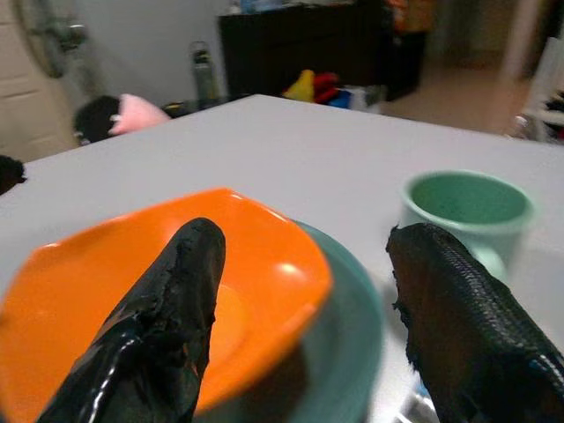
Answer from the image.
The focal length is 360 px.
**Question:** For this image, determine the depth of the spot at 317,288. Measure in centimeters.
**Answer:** It's 19.8 cm away.

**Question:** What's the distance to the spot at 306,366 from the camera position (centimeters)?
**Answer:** The depth is 20.9 cm.

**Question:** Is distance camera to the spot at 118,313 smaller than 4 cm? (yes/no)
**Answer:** No.

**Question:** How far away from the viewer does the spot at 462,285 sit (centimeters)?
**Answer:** 6.8 cm from the camera.

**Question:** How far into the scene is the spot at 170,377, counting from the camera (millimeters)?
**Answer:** It's 62 mm away.

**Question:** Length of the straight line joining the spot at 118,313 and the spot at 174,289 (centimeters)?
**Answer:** ~1.0 cm

